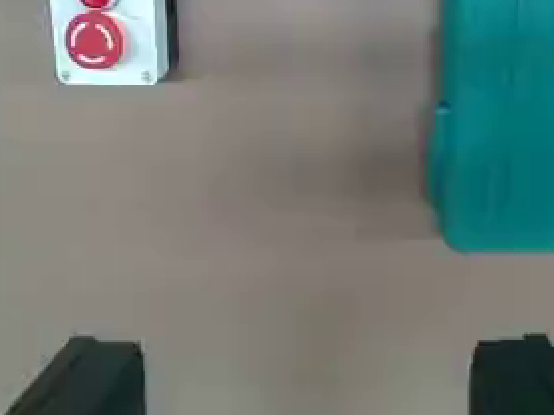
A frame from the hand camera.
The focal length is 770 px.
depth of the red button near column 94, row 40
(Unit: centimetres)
About 51.5 cm
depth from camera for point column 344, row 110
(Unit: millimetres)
About 603 mm
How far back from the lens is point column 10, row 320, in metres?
About 0.712 m
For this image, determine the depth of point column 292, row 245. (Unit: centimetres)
About 65.5 cm
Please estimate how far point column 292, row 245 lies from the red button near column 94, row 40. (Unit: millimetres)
About 240 mm
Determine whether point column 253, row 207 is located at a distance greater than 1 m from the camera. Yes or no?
No
